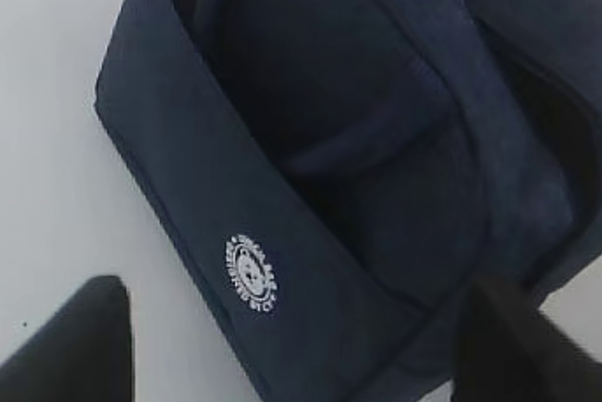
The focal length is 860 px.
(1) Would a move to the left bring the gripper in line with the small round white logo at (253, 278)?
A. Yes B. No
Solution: A
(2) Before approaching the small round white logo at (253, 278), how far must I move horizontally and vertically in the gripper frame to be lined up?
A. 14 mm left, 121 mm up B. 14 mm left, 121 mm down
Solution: B
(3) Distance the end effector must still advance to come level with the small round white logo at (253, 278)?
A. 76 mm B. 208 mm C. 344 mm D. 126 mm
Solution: B
